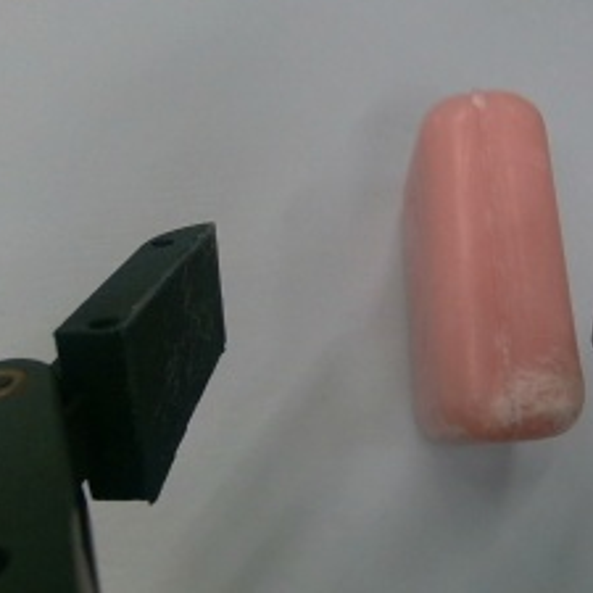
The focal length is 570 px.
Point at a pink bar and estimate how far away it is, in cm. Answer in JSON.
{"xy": [496, 357], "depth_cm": 11.4}
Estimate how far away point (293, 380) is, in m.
0.16
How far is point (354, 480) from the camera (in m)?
0.16
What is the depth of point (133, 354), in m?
0.07
